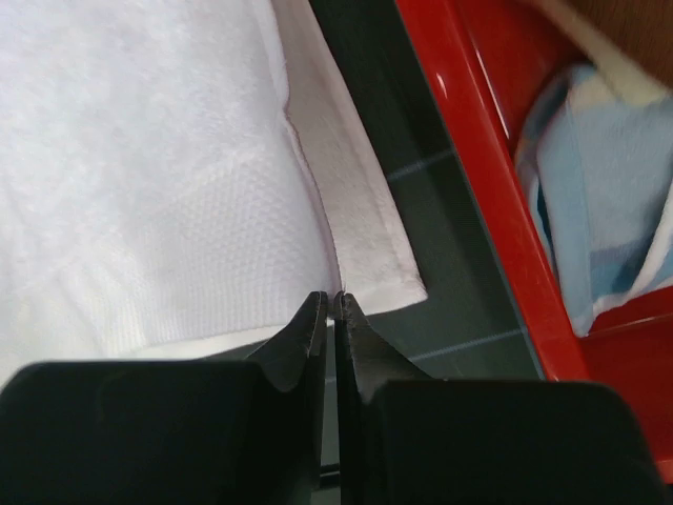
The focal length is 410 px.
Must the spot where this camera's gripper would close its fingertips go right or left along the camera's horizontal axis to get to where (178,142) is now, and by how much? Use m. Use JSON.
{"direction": "left", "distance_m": 0.088}

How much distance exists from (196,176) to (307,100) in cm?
7.9

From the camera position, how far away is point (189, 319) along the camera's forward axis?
0.270 m

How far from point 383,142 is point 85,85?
6.95 inches

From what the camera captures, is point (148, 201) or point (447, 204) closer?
point (447, 204)

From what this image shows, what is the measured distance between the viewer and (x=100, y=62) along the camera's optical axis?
0.228 meters

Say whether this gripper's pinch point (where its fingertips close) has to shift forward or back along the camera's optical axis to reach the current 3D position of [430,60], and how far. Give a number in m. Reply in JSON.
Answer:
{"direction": "back", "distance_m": 0.029}

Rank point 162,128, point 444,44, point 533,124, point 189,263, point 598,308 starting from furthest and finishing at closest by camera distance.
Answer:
point 189,263
point 162,128
point 598,308
point 533,124
point 444,44

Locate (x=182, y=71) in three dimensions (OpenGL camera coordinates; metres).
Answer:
(-0.083, 0.096, -0.218)

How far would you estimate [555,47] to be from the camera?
171 millimetres

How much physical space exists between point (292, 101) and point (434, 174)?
0.081 metres

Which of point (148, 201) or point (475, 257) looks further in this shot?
point (148, 201)

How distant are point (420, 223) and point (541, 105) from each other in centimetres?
7.9

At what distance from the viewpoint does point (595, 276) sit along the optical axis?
18.3 cm

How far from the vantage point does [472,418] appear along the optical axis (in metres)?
0.032

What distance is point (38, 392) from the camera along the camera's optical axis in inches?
1.29

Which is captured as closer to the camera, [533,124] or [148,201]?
[533,124]

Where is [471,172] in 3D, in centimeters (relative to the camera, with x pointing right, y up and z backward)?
(4.2, 2.5, -13.0)

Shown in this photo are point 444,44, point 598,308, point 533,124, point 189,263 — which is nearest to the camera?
point 444,44

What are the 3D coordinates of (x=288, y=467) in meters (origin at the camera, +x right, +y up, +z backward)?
(-0.007, -0.032, -0.060)

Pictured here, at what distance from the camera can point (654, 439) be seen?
0.172 m

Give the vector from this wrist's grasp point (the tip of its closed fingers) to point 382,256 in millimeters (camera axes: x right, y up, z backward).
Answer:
(27, 16, -80)

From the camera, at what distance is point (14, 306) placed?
0.310 metres

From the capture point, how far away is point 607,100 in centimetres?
15.3

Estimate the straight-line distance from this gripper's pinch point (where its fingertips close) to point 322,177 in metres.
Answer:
0.090

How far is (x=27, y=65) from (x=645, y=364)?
37.0cm

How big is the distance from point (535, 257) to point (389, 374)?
0.082 m
